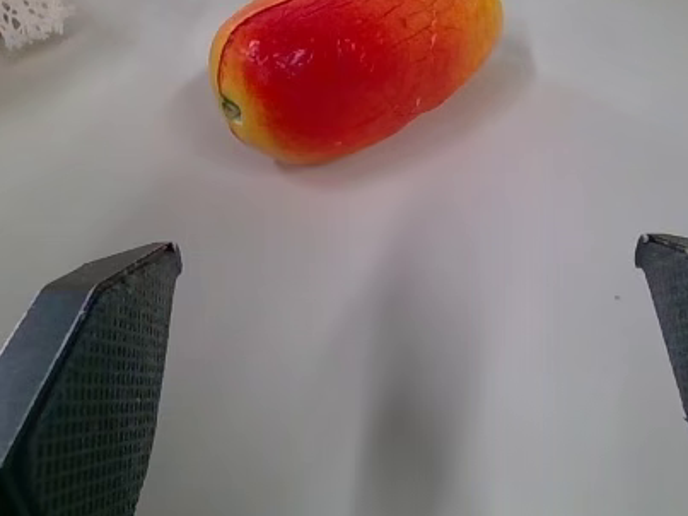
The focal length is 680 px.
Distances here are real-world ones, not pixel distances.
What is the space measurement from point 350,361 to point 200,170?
89mm

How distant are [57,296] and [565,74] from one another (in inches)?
9.35

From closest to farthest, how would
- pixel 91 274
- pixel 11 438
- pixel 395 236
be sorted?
pixel 11 438 < pixel 91 274 < pixel 395 236

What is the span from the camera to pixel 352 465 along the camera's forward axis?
0.151 metres

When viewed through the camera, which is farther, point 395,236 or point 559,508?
point 395,236

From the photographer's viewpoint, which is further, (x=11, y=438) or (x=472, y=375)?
(x=472, y=375)

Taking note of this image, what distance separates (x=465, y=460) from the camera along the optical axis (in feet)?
0.501

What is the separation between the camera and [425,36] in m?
0.208

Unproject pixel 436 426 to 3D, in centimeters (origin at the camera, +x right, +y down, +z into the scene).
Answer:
(2.2, 3.9, 15.8)

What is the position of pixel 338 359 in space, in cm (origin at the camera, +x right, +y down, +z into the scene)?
(-0.1, 2.5, 17.1)

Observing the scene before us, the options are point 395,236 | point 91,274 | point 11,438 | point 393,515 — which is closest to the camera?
point 11,438

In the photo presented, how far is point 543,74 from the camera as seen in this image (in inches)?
10.35

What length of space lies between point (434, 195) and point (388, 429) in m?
0.082

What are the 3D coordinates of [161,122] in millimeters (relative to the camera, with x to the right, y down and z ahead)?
(-64, -48, 237)

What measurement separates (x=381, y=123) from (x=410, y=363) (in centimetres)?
7.6

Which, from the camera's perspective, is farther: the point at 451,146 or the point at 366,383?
the point at 451,146

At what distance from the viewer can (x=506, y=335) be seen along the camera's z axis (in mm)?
176

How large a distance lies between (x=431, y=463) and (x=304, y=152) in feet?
0.318

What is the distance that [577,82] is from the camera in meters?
0.260

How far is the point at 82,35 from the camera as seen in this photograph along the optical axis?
10.94 inches

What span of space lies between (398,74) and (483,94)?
6.1 cm

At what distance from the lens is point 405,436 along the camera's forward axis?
156mm

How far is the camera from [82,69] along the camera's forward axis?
261 mm
